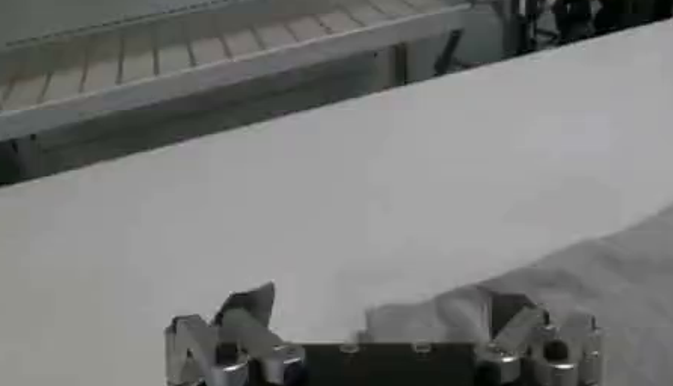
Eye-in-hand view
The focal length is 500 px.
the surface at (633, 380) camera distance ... 207 mm
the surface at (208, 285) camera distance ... 289 mm
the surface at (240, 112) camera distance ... 1174 mm
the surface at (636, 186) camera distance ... 313 mm
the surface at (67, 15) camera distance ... 995 mm
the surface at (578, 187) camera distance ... 319 mm
